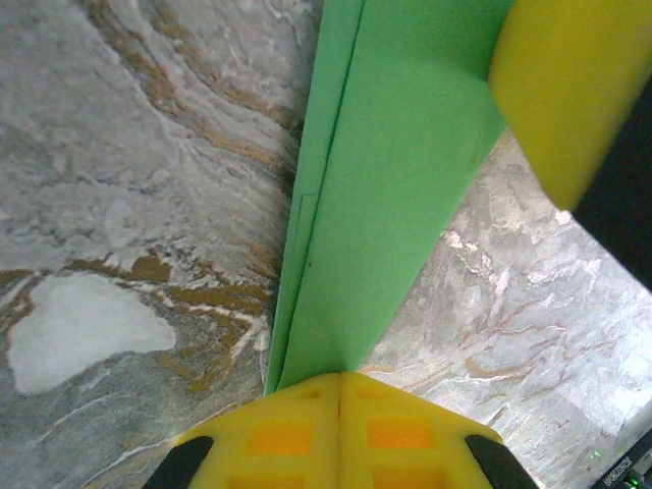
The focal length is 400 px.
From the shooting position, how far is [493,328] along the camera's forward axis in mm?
126

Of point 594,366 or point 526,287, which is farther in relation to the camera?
point 594,366

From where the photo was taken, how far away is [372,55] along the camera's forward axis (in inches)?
2.48

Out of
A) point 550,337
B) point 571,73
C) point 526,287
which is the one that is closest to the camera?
point 571,73

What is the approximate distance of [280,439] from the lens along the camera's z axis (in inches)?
2.74

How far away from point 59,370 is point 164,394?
0.02 m

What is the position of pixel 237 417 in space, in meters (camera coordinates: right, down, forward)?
(-0.016, 0.030, 0.069)

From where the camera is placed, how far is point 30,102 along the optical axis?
0.146 feet

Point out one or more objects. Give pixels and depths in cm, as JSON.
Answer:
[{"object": "paper", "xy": [392, 184], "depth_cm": 7.6}]

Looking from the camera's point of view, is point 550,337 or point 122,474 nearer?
point 122,474

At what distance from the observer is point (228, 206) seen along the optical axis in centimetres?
6.2

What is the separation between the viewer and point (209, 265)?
0.06 m

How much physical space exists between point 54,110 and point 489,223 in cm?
9.3

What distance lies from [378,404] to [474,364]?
6.8cm

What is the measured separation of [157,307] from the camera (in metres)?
0.06

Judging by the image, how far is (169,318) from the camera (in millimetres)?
64

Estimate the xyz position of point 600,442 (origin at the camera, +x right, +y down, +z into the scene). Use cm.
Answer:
(19.7, 14.5, 28.9)

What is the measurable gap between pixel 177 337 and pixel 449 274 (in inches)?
2.62
